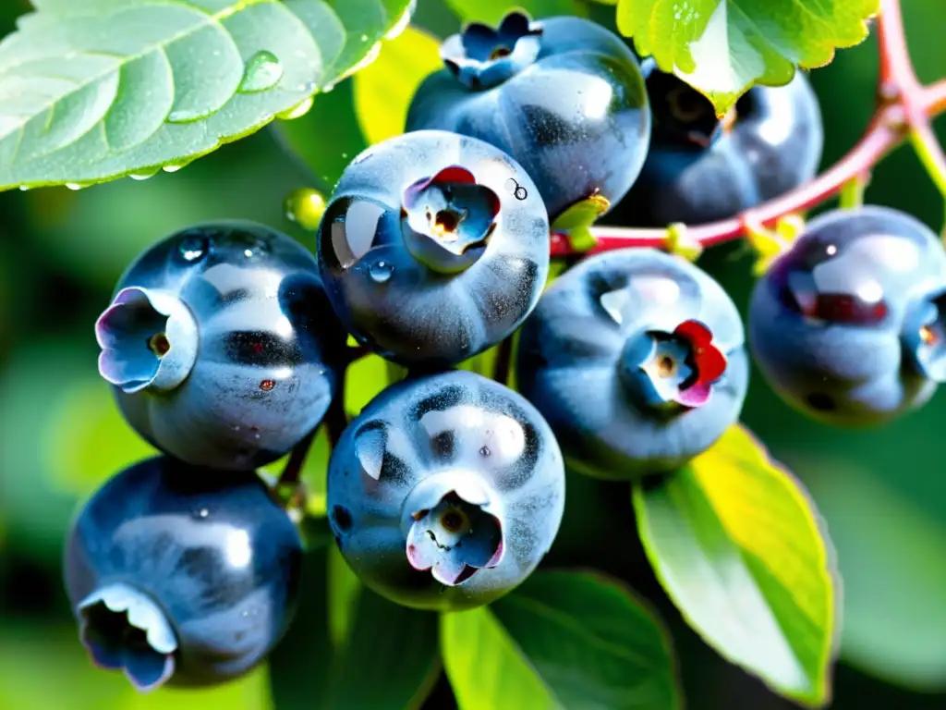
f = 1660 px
To pick up the blueberry at (223, 345), how wide is it across? Around 1.4 centimetres across.
what's the real distance the star-shaped calyx at (127, 635) to the green leaf at (394, 83) It comes to 4.5 centimetres.
